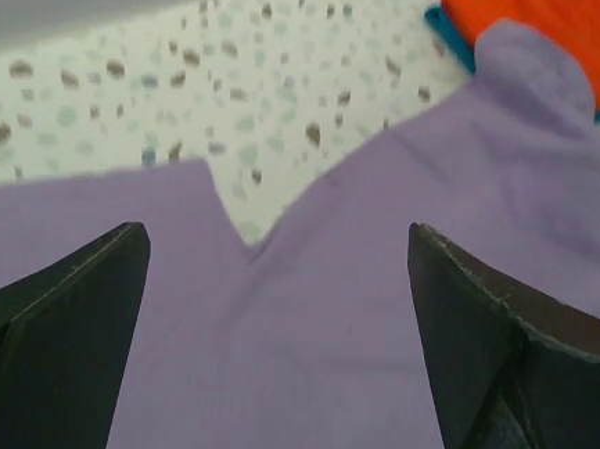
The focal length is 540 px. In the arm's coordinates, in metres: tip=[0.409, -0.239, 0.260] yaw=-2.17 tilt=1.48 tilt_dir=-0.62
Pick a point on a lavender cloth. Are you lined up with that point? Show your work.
Lavender cloth: pixel (276, 359)
Spot straight below the gripper: (204, 411)
Offset right in the image: about 0.047 m
Offset up in the image: about 0.034 m
Image right, in the arm's axes = (cos(yaw), sin(yaw)) = (cos(-2.17), sin(-2.17)) = (-0.564, -0.826)
Image up, in the arm's axes = (-sin(yaw), cos(yaw)) = (0.826, -0.564)
Move = offset right * image right + offset up * image up = 0.047 * (-0.564, -0.826) + 0.034 * (0.826, -0.564) = (0.002, -0.058) m
New position = tip + move = (0.409, -0.239) + (0.002, -0.058) = (0.411, -0.297) m
Distance to move = sqrt(0.002^2 + (-0.058)^2) = 0.058 m
Lined up (within 0.02 m)? 0.058 >= 0.02, so no
